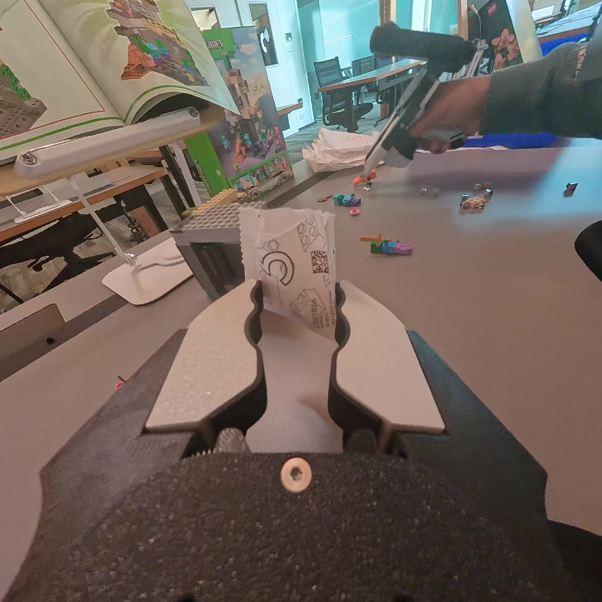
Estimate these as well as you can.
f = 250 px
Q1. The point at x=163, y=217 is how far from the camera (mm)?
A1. Around 3040 millimeters.

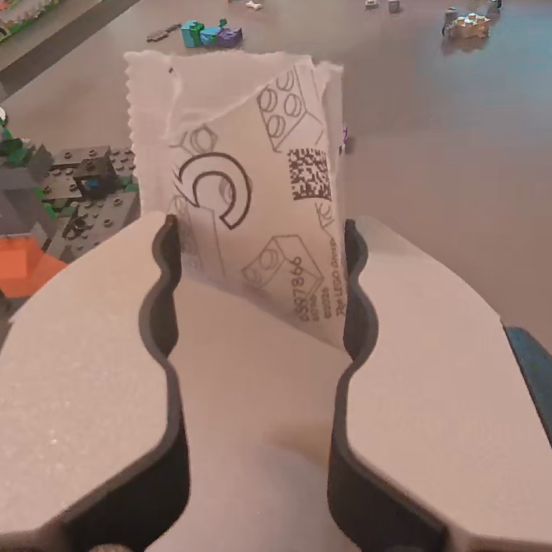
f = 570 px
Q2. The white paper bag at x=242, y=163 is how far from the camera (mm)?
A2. Around 118 millimeters.

